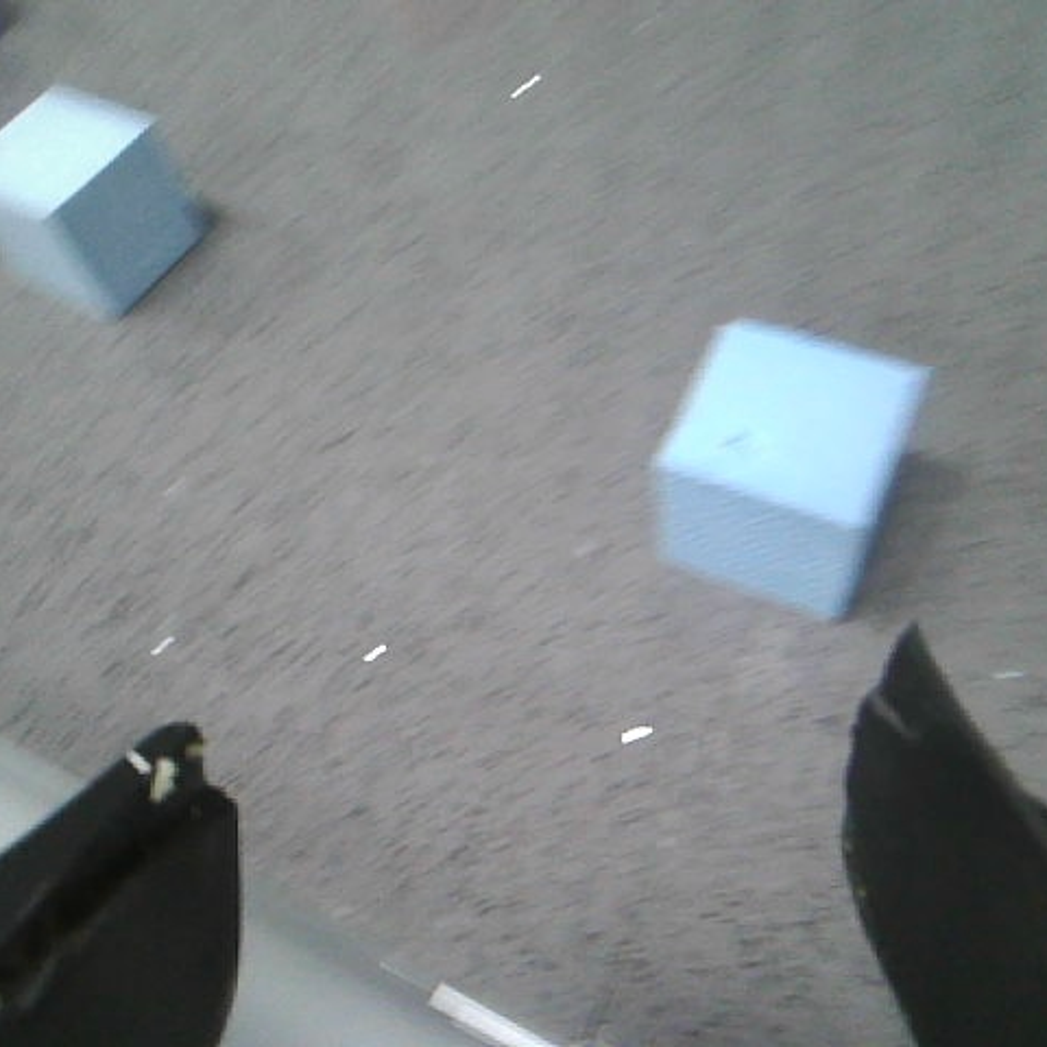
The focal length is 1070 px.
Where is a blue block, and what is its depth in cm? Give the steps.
Location: (786, 441)
Edges: (733, 586), (819, 339)
Span in the image = sqrt((819 - 733)**2 + (586 - 339)**2) = 262 px
Actual span ~ 8.3 cm
Distance from the camera = focal length * actual span / span in the image = 1070 * 8.3 / 262 = 33.9 cm
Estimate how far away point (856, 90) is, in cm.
47.9
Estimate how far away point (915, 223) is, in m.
0.43
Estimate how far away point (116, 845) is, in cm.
8.9
